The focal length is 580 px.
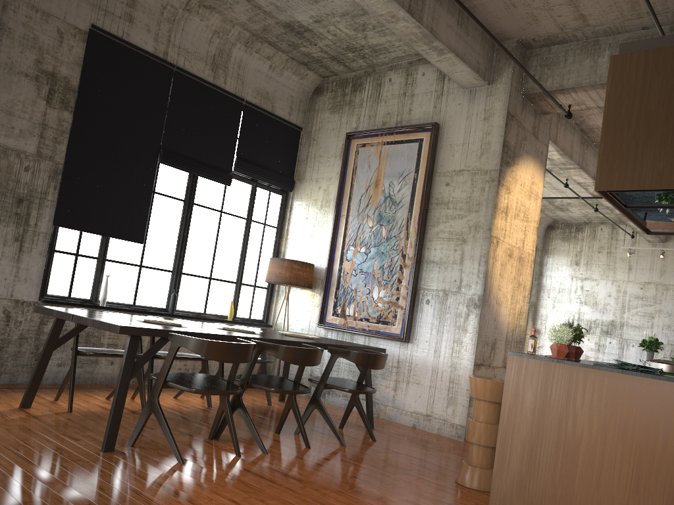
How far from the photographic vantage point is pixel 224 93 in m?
8.71

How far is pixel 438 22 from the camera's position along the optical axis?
22.2 feet

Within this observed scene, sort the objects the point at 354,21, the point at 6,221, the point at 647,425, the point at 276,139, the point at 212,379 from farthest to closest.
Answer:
the point at 276,139 → the point at 354,21 → the point at 6,221 → the point at 212,379 → the point at 647,425

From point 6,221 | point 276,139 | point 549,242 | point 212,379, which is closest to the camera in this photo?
point 212,379

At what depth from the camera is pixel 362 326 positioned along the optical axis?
28.0 ft

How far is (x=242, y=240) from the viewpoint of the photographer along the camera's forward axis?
930cm

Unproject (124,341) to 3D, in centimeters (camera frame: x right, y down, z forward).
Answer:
(-282, 93, 775)

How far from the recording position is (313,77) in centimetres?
983

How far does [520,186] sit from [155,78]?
17.0ft

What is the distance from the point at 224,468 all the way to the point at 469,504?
1978 mm

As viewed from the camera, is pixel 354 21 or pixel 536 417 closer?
pixel 536 417

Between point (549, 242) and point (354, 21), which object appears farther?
point (549, 242)

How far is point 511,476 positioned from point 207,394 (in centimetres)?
243

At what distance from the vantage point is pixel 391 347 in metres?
8.21

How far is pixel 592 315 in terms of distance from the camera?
1724 cm

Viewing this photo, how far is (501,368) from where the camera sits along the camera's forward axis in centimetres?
801

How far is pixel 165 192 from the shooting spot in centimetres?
819

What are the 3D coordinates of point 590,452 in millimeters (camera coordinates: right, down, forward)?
(1706, 1220, 3933)

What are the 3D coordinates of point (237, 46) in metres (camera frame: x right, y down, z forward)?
(-1.48, -3.37, 8.74)

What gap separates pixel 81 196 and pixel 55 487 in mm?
4414

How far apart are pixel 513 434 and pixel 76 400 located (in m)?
4.60

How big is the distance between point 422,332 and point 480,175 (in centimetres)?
223

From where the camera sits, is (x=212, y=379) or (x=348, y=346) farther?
(x=348, y=346)
